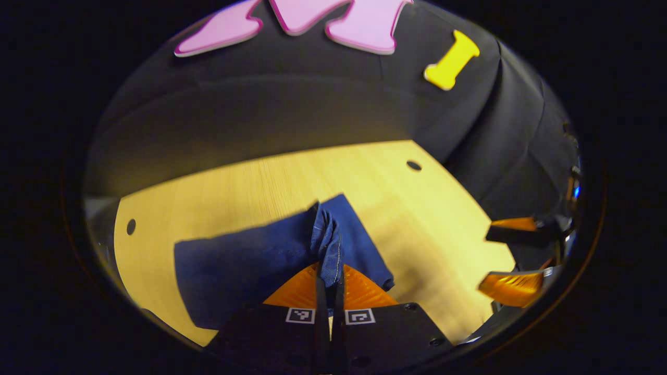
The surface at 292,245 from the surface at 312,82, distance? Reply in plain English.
Straight line: 0.269 m.

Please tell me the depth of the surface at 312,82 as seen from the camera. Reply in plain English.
Close to 0.210 m.

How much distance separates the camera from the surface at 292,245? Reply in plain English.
Maybe 0.191 m.

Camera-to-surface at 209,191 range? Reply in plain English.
It's roughly 0.243 m from the lens.

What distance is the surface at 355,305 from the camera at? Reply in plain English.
Roughly 0.077 m from the viewpoint.

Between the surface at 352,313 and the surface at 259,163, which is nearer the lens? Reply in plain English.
The closer one is the surface at 352,313.

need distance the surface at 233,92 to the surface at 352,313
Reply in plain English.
I'd say 0.300 m.

